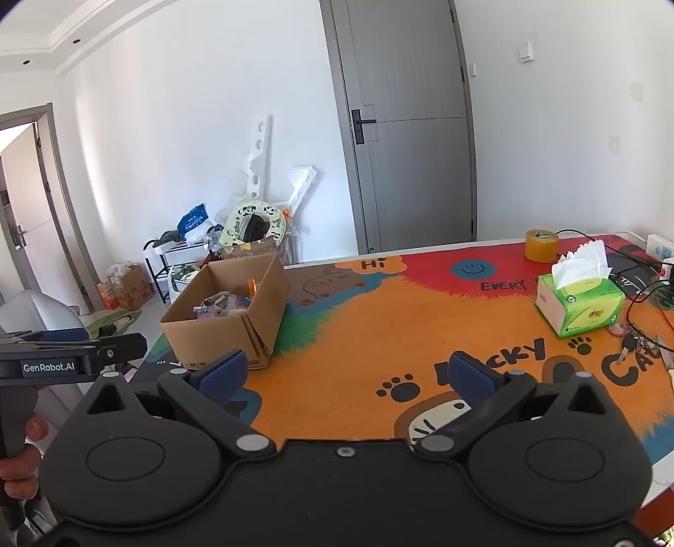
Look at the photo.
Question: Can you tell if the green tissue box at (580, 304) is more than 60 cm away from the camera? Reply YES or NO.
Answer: NO

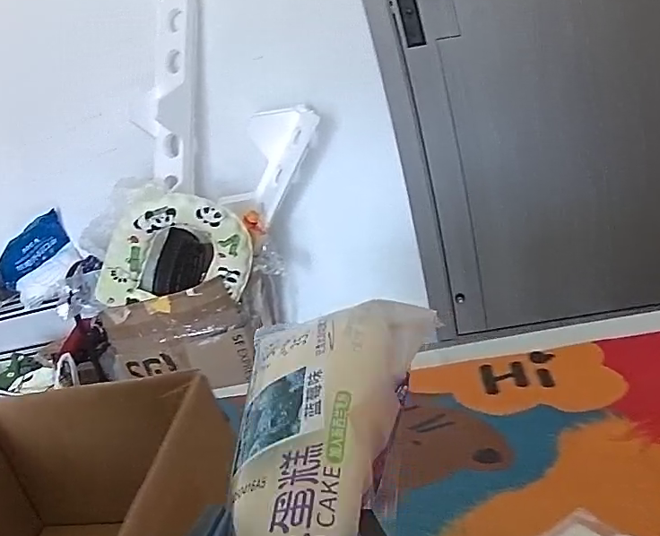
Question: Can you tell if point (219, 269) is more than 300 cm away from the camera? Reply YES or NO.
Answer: NO

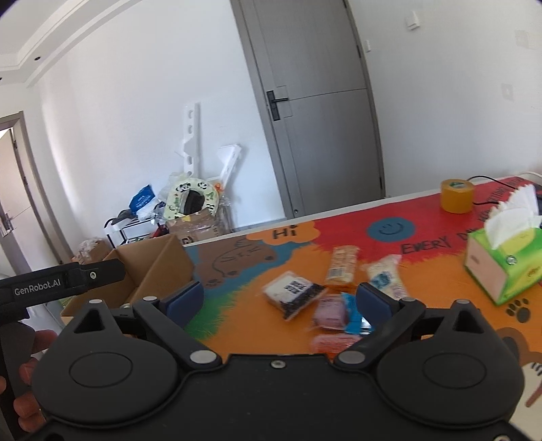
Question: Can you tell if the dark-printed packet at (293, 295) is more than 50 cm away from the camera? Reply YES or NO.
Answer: NO

